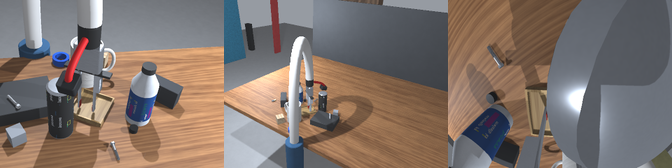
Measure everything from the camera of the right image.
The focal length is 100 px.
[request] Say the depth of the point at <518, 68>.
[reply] Maybe 14.3 centimeters.
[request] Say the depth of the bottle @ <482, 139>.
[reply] Maybe 9.1 centimeters.
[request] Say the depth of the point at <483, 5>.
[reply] Maybe 10.6 centimeters.
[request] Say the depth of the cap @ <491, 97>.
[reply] Maybe 14.7 centimeters.
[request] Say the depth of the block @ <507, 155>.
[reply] Maybe 16.4 centimeters.
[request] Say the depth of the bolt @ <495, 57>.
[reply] Maybe 13.1 centimeters.
